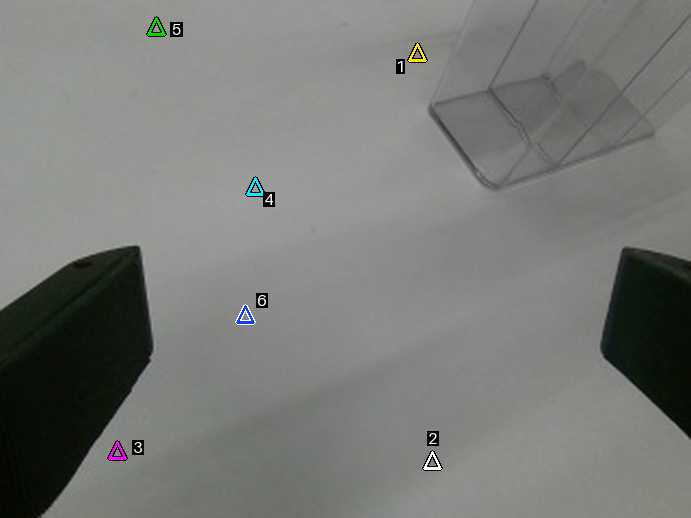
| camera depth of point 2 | 15.7 cm |
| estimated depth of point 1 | 26.4 cm |
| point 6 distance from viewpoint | 17.1 cm |
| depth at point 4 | 19.9 cm |
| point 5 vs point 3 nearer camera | Point 3 |
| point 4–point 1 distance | 13.3 cm |
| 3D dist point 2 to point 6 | 8.3 cm |
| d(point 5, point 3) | 20.3 cm |
